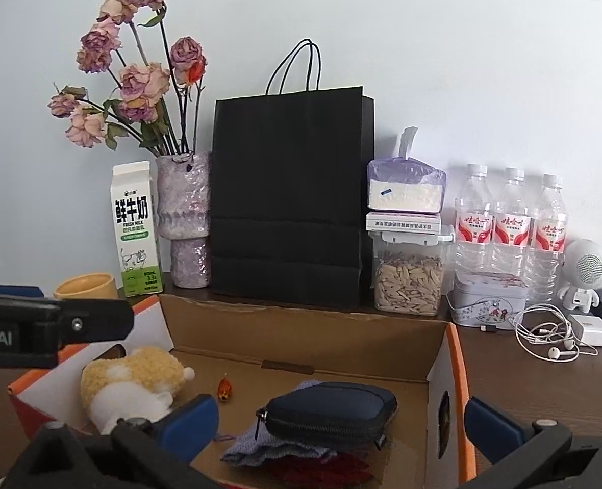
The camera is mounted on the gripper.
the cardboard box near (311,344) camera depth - 37.5 cm
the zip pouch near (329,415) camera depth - 19.6 cm
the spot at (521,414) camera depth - 28.1 cm
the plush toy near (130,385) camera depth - 26.7 cm
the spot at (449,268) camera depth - 54.9 cm
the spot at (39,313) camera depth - 10.4 cm
